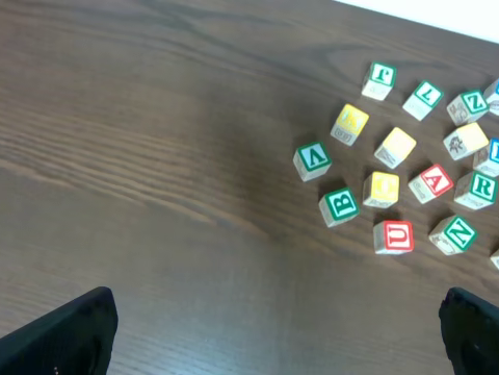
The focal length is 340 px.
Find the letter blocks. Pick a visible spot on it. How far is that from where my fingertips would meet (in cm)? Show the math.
Where the fingertips would meet: pixel (272, 307), depth ≈ 9.5 cm
Letter blocks: pixel (481, 190), depth ≈ 37.2 cm
Forward = object depth - fingertip depth = 37.2 - 9.5 = 27.7 cm
Right of the fingertips ≈ 22.9 cm
Down from the fingertips ≈ -3.2 cm
Straight-line distance = √(forward² + right² + down²) = √(27.7² + 22.9² + (-3.2)²) = 36.1 cm
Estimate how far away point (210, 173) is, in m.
0.382
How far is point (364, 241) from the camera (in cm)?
37.3
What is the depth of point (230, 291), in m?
0.344
